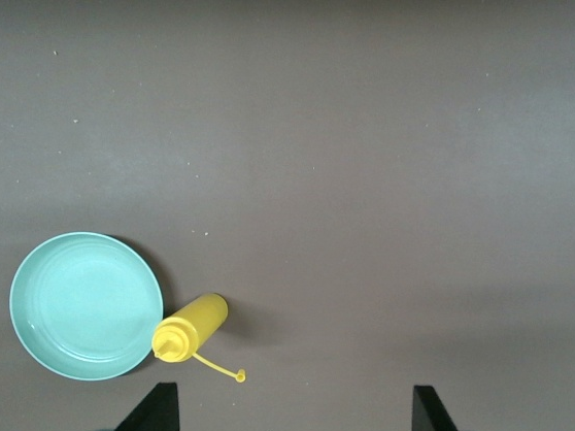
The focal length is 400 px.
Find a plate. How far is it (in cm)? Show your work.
Location: (87, 301)
Edges: (60, 373), (110, 237)
Size in pixels = √((110 - 60)² + (373 - 237)²) = 145 px
Physical size ≈ 19.6 cm
Distance from the camera = focal length × physical size / size in pixels = 400 × 19.6 / 145 = 54.1 cm
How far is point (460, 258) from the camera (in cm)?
54.5
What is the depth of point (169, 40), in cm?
51.1
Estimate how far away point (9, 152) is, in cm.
52.2
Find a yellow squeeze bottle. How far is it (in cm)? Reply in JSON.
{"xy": [177, 339], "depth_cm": 39.4}
